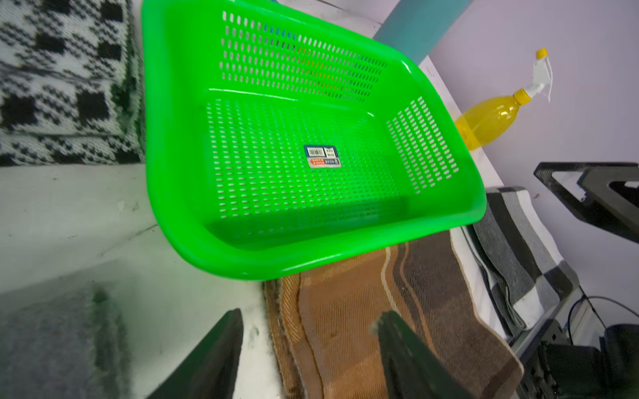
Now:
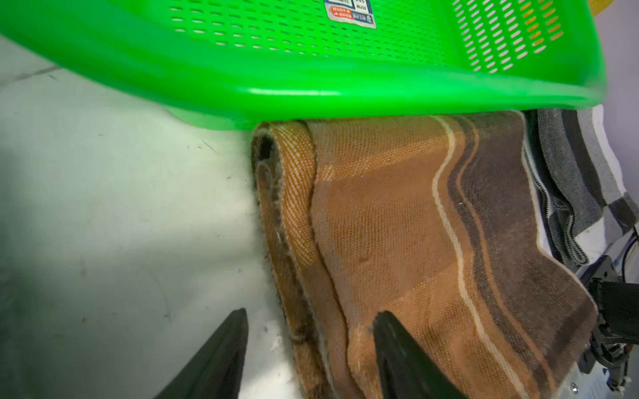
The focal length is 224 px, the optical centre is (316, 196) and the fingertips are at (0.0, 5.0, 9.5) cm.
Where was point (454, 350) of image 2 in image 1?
out of view
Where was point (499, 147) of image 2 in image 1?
[427, 245]
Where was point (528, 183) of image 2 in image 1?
[459, 265]
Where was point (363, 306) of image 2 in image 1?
[333, 369]
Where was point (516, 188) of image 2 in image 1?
[449, 271]
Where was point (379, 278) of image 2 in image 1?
[344, 348]
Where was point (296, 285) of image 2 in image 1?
[289, 355]
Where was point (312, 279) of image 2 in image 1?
[300, 351]
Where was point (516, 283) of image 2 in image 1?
[455, 348]
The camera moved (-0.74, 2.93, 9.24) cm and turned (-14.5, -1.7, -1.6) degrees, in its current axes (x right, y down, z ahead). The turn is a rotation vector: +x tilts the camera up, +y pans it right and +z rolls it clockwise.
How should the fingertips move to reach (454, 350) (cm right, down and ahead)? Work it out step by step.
In image 1: out of view, so can't triangulate
Depth by eye ≈ 14.3 cm
Right of the camera ≈ 8.9 cm
Down from the camera ≈ 9.3 cm
Offset = (right, down, depth) - fingertips = (8.9, 9.3, 14.3) - (0.0, 5.0, 9.5) = (8.9, 4.3, 4.8) cm
Is that point where the fingertips would close? no
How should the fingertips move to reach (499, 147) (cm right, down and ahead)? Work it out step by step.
In image 1: (427, 245)
Lens distortion: small
With the camera's turn undone = (427, 245) rotated by (14.5, 1.7, 1.6) degrees = (432, 191)
Disparity in x = 432 - 499 = -67 px
Pixels from centre = 432 - 316 = 116 px
Depth = (focal length · move right - pixels from centre · move ahead) / disparity = (224 · (-0.74) - 116 · 9.24) / (-67) = (-165.76 - 1071.84) / (-67) = -1237.6 / (-67) = 18.5 cm
Right of the camera ≈ 15.2 cm
Down from the camera ≈ -3.8 cm
Offset = (right, down, depth) - fingertips = (15.2, -3.8, 18.5) - (0.0, 5.0, 9.5) = (15.2, -8.8, 9.0) cm
Is that point where the fingertips would close? no
